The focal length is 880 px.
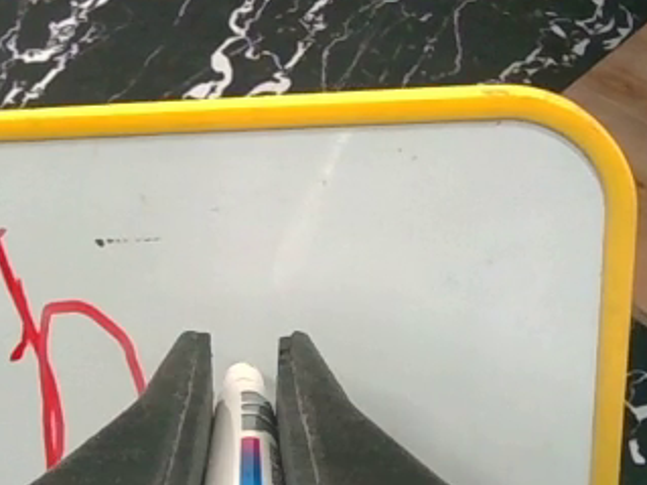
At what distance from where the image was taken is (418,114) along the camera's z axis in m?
0.174

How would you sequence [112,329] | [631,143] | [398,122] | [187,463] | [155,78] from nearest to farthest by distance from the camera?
[187,463]
[398,122]
[112,329]
[631,143]
[155,78]

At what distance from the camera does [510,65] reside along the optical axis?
0.537 metres

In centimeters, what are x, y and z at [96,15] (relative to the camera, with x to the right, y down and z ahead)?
(-16.6, -16.5, 62.8)

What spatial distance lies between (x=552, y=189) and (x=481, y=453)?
0.060 metres

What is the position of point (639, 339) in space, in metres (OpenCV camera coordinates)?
(0.146, 0.045, 0.419)

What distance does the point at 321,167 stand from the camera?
180 millimetres

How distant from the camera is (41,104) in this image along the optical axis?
1.897 ft

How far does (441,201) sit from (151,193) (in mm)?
61

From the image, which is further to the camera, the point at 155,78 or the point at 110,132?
the point at 155,78

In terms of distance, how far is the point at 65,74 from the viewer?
593 mm

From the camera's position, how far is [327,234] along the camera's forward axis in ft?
0.606

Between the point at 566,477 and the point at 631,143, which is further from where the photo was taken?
the point at 631,143

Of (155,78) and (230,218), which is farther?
(155,78)

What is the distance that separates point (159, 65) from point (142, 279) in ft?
1.364

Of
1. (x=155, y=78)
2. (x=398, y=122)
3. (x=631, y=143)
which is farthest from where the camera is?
(x=155, y=78)

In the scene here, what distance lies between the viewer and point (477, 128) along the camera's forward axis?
0.572 ft

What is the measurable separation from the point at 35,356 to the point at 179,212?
0.053 metres

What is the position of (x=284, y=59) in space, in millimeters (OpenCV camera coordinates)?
(-26, -118, 569)

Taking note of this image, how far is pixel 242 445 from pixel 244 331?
0.081 meters

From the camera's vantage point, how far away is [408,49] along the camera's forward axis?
559 mm

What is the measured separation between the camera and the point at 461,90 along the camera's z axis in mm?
173

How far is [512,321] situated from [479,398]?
0.019 m
